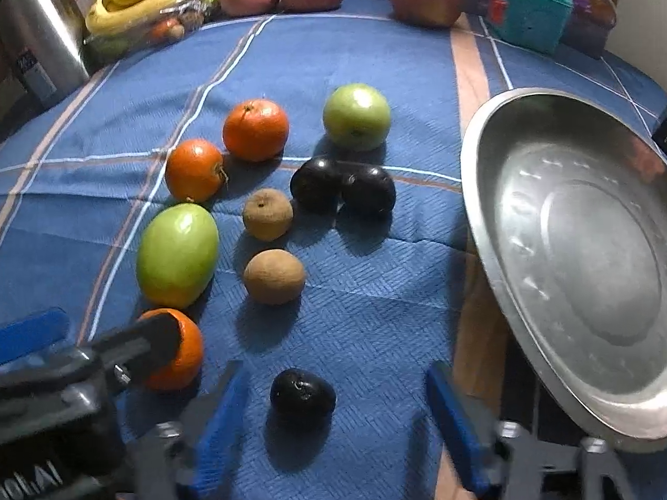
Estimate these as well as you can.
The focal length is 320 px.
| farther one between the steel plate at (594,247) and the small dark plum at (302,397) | the steel plate |
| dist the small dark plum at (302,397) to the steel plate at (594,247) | 18.7 centimeters |
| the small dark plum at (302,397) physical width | 2.5 centimeters |
